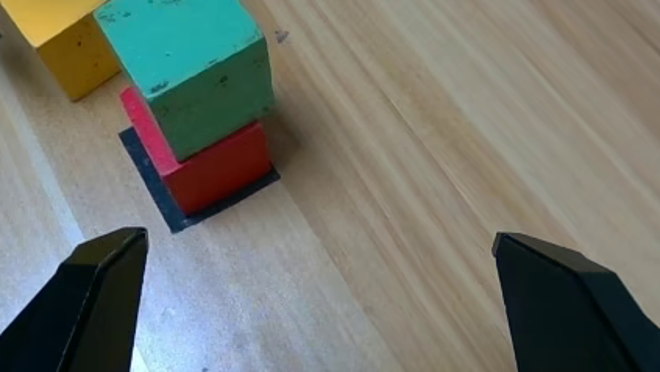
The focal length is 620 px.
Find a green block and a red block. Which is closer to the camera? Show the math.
Green block: at (186, 38), depth ≈ 18.2 cm
Red block: at (209, 175), depth ≈ 22.9 cm
Comparison: 18.2 < 22.9
Closer: green block
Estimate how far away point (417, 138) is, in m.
0.251
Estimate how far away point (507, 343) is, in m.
0.218
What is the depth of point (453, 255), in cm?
23.2
